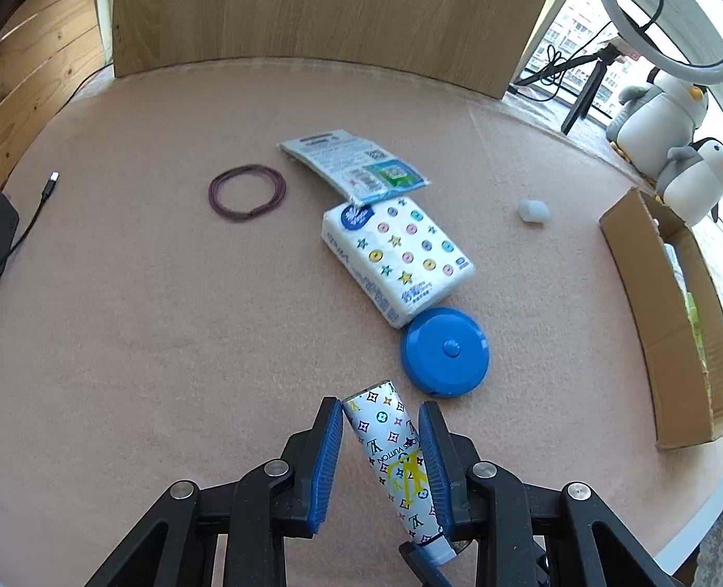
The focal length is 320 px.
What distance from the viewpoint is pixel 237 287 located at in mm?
171

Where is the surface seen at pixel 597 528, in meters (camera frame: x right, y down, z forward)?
(0.052, 0.051, 0.041)

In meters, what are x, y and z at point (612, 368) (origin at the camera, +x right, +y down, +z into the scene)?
(0.204, 0.057, 0.196)

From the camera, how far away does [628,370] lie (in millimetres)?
199

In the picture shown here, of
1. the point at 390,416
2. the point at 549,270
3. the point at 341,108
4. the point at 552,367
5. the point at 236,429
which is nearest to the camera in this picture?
the point at 390,416

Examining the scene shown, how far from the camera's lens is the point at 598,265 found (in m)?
0.246

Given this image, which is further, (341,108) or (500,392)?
(341,108)

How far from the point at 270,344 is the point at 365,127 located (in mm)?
206

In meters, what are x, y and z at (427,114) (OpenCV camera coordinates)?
(0.066, -0.189, 0.292)

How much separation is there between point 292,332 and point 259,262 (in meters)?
0.047

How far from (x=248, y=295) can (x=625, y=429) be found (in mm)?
293

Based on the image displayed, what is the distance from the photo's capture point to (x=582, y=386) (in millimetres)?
184

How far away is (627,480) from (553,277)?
18.2 centimetres

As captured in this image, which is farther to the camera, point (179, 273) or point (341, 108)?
point (341, 108)

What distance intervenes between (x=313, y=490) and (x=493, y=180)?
0.909 feet

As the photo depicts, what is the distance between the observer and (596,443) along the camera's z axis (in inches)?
6.49

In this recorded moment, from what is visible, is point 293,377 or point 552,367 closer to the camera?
point 293,377

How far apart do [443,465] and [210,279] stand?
0.508 ft

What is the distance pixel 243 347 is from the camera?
0.515 ft

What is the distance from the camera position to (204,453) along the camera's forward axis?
0.129 metres

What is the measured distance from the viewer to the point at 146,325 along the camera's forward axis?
5.94 inches

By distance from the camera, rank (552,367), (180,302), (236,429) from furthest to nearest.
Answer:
1. (552,367)
2. (180,302)
3. (236,429)

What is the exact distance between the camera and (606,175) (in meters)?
0.350
